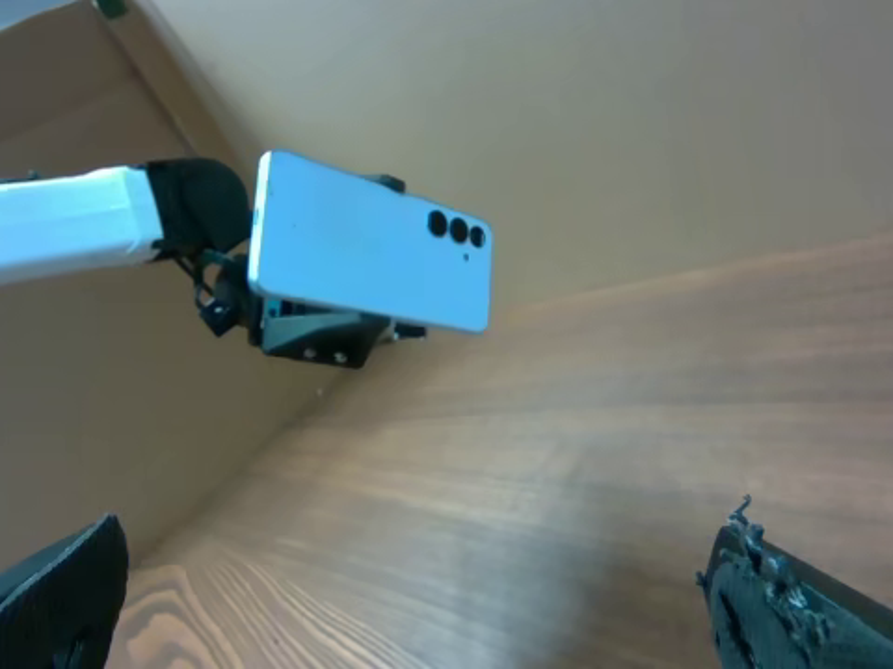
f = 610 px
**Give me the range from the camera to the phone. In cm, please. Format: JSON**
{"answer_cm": 30.7}

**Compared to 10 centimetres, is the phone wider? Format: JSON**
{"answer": false}

